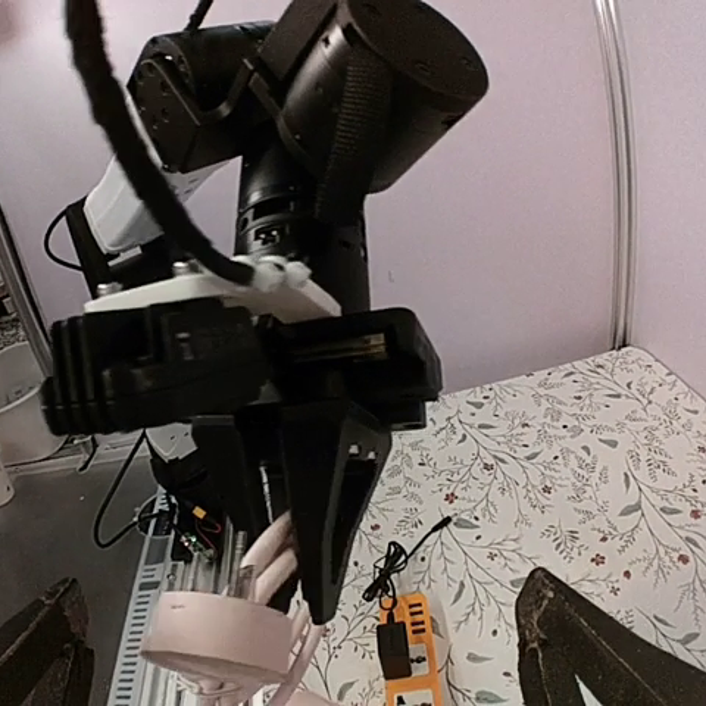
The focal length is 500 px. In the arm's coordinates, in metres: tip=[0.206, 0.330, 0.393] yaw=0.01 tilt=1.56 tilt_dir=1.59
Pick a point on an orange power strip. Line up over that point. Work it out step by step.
Orange power strip: at (416, 687)
Where the gripper would land: below the image
Error right in the image ~ 0.032 m
Error up in the image ~ 0.140 m
Image right, in the arm's axes = (cos(yaw), sin(yaw)) = (cos(0.01), sin(0.01)) = (1.000, 0.010)
Image up, in the arm's axes = (-sin(yaw), cos(yaw)) = (-0.010, 1.000)
Move = error right * image right + error up * image up = 0.032 * (1.000, 0.010) + 0.140 * (-0.010, 1.000) = (0.031, 0.140) m
New position = tip + move = (0.206, 0.330) + (0.031, 0.140) = (0.237, 0.470) m
Distance to move = sqrt(0.031**2 + 0.140**2) = 0.143 m
Lined up to begin with (within 0.02 m)? 0.143 >= 0.02, so no
